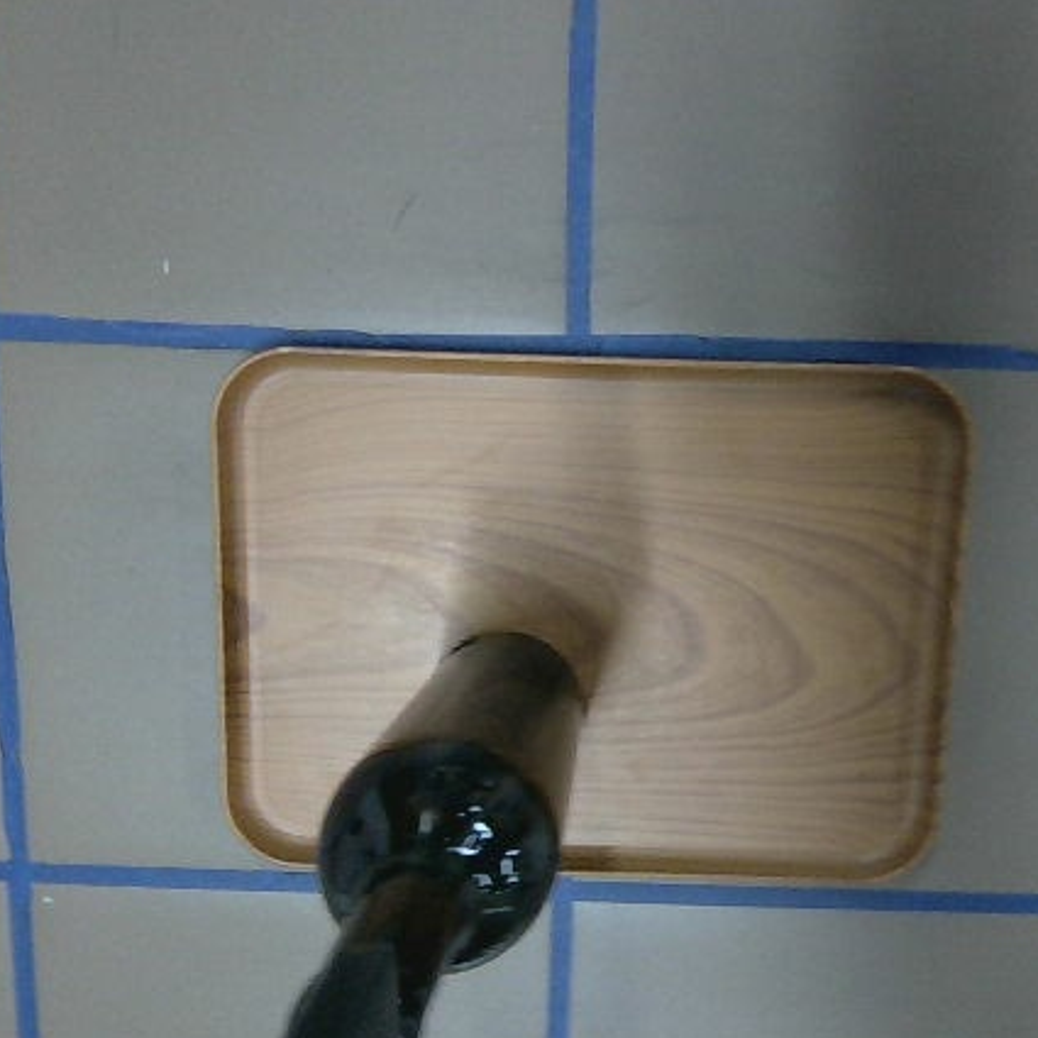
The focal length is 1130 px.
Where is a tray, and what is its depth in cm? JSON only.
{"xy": [729, 538], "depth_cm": 47.9}
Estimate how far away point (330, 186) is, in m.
0.453
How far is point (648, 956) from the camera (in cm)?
51.6
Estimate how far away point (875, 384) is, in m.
0.468
